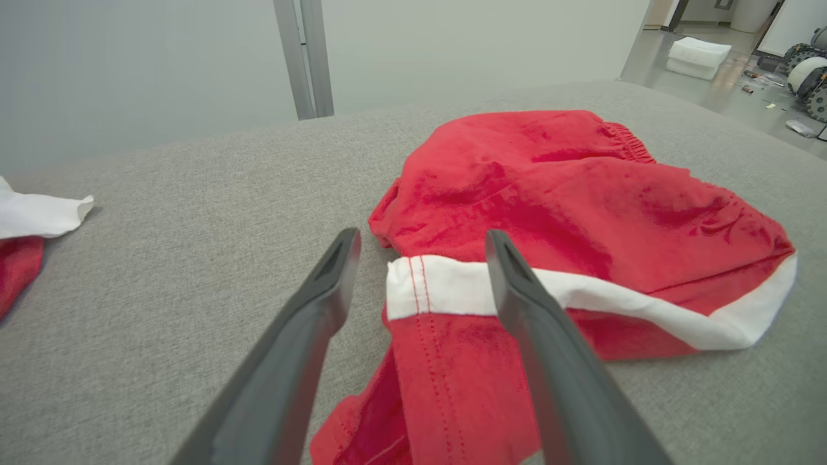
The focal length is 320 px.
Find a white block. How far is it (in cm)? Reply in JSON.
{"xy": [698, 57], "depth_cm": 200.9}
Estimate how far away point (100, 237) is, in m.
0.204
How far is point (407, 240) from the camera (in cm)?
15.4
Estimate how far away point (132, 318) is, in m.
0.163
